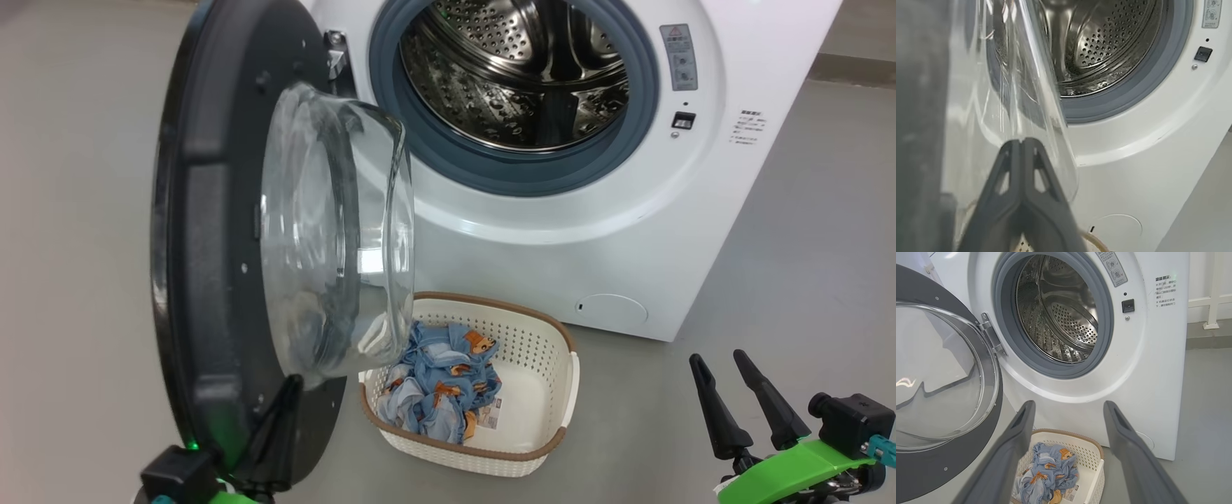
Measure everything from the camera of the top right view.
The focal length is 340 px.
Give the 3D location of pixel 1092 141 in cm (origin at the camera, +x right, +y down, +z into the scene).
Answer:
(4.6, 2.6, 58.4)

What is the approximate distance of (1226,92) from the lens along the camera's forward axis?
1.740 ft

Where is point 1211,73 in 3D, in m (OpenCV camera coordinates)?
(0.217, -0.079, 0.525)

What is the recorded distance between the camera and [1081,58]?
0.520 meters

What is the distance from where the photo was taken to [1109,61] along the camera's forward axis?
0.524 meters

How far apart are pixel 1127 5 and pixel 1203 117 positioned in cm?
21.4

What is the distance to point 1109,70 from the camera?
0.532m

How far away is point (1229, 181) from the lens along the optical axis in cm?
109.8

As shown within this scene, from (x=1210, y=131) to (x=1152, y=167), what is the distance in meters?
0.107

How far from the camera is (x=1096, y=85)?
54.2cm

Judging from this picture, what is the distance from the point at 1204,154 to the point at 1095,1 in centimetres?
31.0

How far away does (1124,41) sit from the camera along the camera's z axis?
0.506 meters

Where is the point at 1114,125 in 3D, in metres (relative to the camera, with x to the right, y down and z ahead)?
(0.080, -0.001, 0.571)

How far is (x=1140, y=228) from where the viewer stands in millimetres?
684

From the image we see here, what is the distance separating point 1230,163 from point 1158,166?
0.713 meters

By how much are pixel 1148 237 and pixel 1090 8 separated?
457 mm
